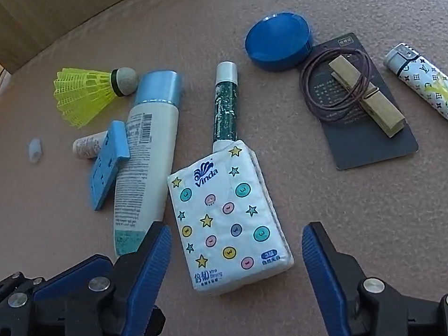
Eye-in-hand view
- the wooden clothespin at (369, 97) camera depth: 15.2 cm
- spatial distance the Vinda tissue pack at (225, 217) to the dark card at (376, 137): 9.7 cm
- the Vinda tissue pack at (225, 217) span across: 5.5 cm
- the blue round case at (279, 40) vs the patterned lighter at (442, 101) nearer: the patterned lighter
